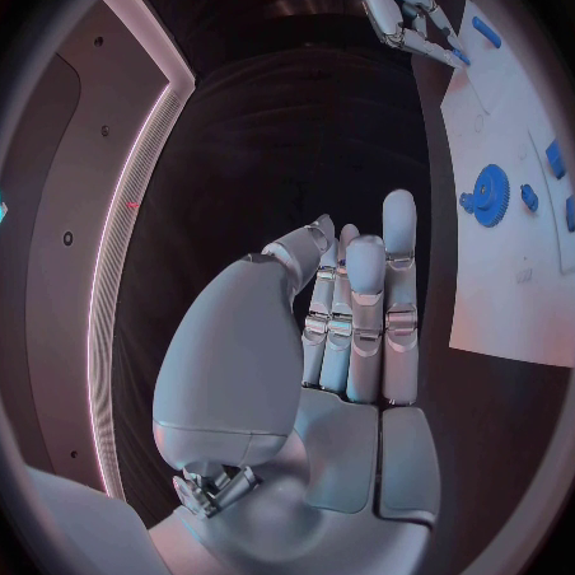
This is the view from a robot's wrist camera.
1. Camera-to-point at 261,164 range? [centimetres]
about 65 centimeters
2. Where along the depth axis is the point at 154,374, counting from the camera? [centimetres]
about 75 centimeters
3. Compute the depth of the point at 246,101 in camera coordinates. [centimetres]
about 76 centimeters
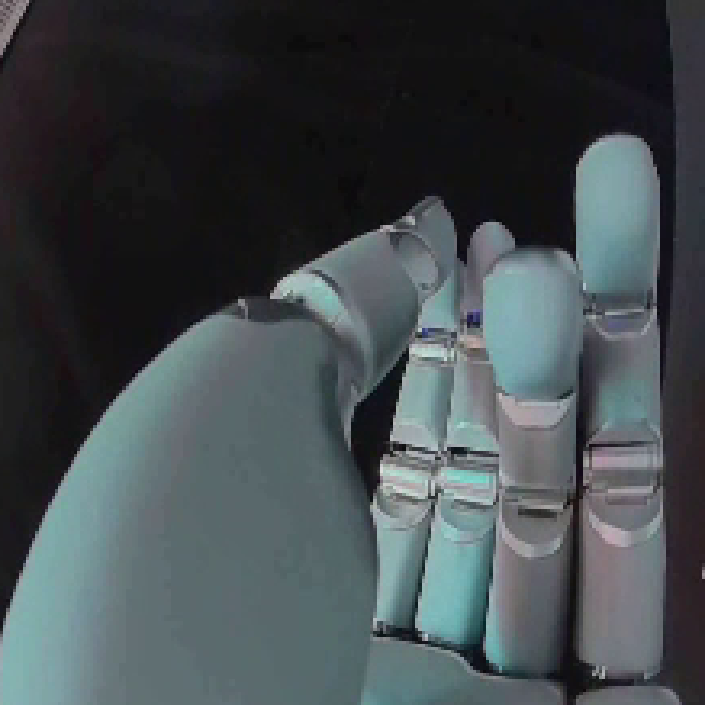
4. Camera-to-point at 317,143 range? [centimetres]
about 63 centimeters
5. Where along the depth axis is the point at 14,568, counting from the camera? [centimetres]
about 66 centimeters
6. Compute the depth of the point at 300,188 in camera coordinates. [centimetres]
about 62 centimeters
